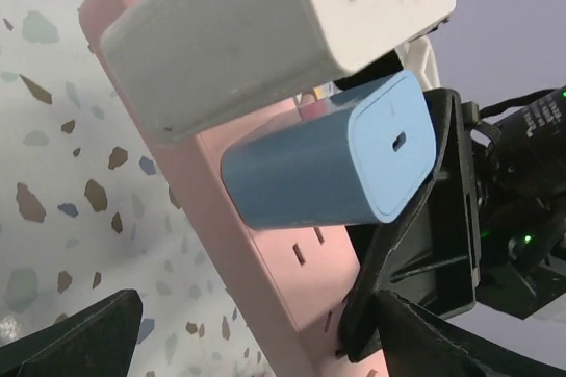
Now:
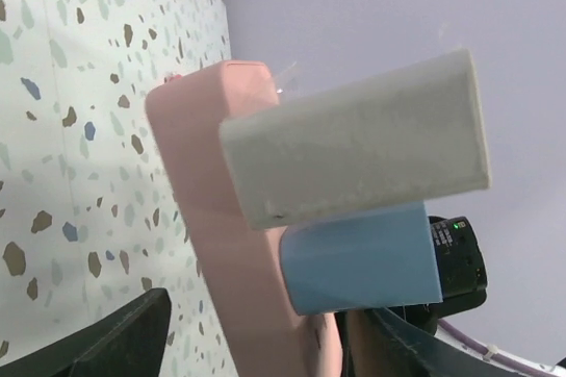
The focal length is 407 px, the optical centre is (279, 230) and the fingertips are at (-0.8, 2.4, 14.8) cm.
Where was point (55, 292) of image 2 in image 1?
[139, 224]
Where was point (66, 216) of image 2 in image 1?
[141, 150]
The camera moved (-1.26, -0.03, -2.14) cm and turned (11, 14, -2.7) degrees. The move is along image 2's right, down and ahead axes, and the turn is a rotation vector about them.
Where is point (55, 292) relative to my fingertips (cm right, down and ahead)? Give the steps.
Match in image 1: (139, 224)
Lens distortion: small
Corrected for the turn = (139, 224) rotated by (-11, -14, 2.7) degrees = (10, 297)
Shift in x = 10 - 55 = -45 px
Pixels from centre = 10 - 279 = -269 px
Depth = (focal length * move right - pixels from centre * move ahead) / shift = (407 * (-1.26) - (-269) * (-2.14)) / (-45) = (-512.82 - 575.66) / (-45) = -1088.48 / (-45) = 24.2 cm
Right of the camera = (x - centre x) * depth / focal length = (55 - 279) * 24.2 / 407 = -13.3 cm
Down from the camera = (y - centre y) * depth / focal length = (292 - 230) * 24.2 / 407 = 3.7 cm
Offset = (right, down, depth) - fingertips = (-13.3, 3.7, 24.2) - (-0.8, 2.4, 14.8) = (-12.5, 1.3, 9.4) cm
Would closing now pinch that exact spot? no
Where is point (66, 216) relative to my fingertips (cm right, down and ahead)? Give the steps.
Match in image 1: (141, 150)
Lens distortion: small
Corrected for the turn = (141, 150) rotated by (-11, -14, 2.7) degrees = (25, 215)
Shift in x = 25 - 66 = -41 px
Pixels from centre = 25 - 279 = -254 px
Depth = (focal length * move right - pixels from centre * move ahead) / shift = (407 * (-1.26) - (-254) * (-2.14)) / (-41) = (-512.82 - 543.56) / (-41) = -1056.38 / (-41) = 25.8 cm
Right of the camera = (x - centre x) * depth / focal length = (66 - 279) * 25.8 / 407 = -13.5 cm
Down from the camera = (y - centre y) * depth / focal length = (216 - 230) * 25.8 / 407 = -0.9 cm
Offset = (right, down, depth) - fingertips = (-13.5, -0.9, 25.8) - (-0.8, 2.4, 14.8) = (-12.7, -3.3, 11.0) cm
Would closing now pinch that exact spot? no
